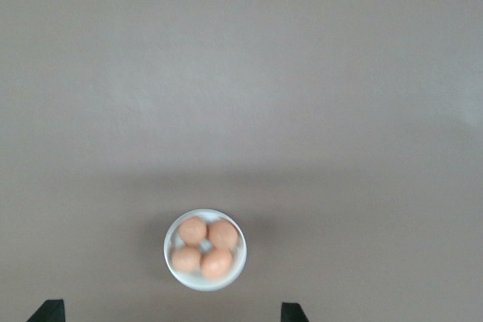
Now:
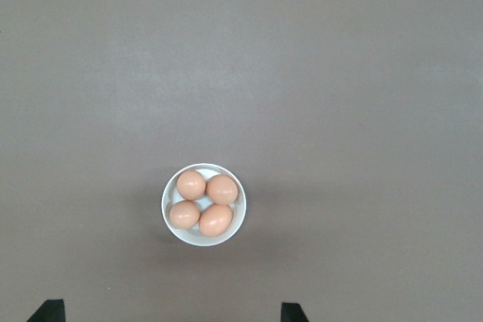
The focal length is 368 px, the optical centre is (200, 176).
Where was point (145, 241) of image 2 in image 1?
[148, 282]
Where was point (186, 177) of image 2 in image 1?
[187, 224]
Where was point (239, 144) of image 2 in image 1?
[239, 189]
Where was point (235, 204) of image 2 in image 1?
[235, 248]
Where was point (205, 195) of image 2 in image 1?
[207, 240]
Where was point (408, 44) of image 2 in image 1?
[404, 92]
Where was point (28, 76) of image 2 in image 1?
[34, 124]
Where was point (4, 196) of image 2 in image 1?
[10, 240]
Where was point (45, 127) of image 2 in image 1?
[50, 173]
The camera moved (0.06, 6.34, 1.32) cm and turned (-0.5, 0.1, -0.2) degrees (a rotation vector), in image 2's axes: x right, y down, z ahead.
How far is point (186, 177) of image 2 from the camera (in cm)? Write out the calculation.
Same point in image 1: (187, 224)
Lens distortion: small
With the camera's turn undone = (187, 224) rotated by (0.5, -0.1, 0.2) degrees = (186, 221)
Shift in y = 221 - 177 = 44 px
Pixels from centre = 221 - 176 = 45 px
Depth = (focal length · move down - pixels from centre · move ahead) / shift = (368 · 6.34 - 45 · 1.32) / 44 = (2333.12 - 59.4) / 44 = 2273.72 / 44 = 51.7 cm
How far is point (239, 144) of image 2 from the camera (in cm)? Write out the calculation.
Same point in image 1: (239, 189)
Lens distortion: small
With the camera's turn undone = (239, 189) rotated by (0.5, -0.1, 0.2) degrees = (238, 186)
Shift in y = 186 - 144 = 42 px
Pixels from centre = 186 - 176 = 10 px
Depth = (focal length · move down - pixels from centre · move ahead) / shift = (368 · 6.34 - 10 · 1.32) / 42 = (2333.12 - 13.2) / 42 = 2319.92 / 42 = 55.2 cm
